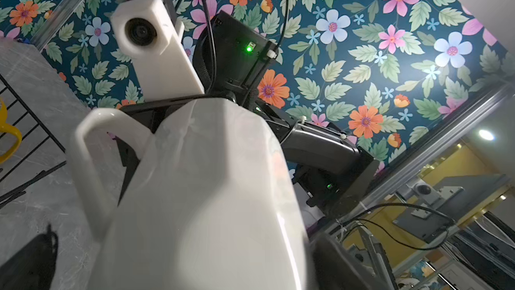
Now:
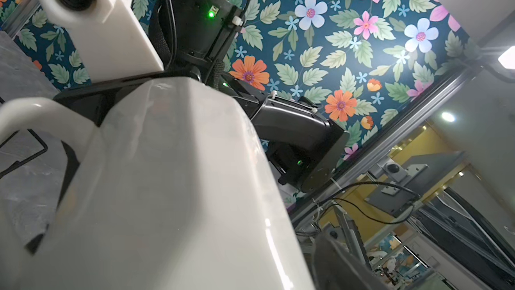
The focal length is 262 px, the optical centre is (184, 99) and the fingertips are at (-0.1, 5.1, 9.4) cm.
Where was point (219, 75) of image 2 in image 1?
[254, 101]
